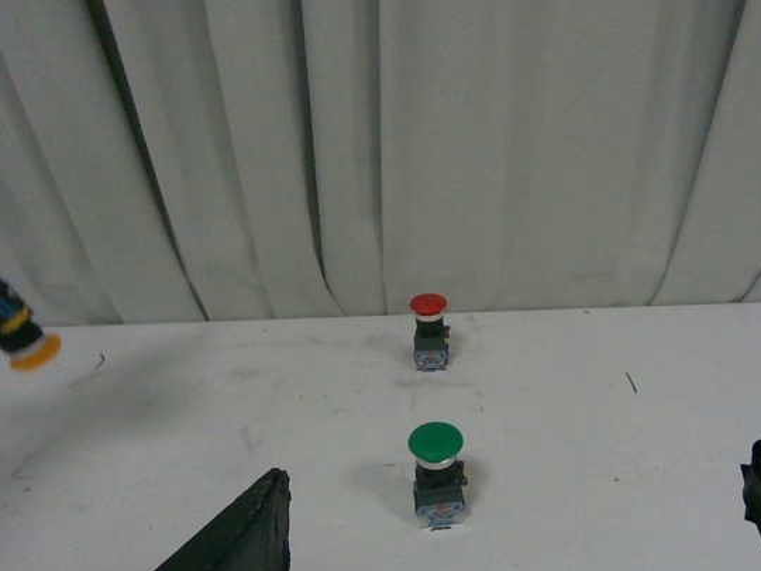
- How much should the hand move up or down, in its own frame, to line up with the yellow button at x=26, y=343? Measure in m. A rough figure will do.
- It's 0.13 m down.
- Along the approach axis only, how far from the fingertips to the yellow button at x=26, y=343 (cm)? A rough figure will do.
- 26 cm in the pointing direction.
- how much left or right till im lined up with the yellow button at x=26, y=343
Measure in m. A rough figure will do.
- Something like 0.31 m to the left.
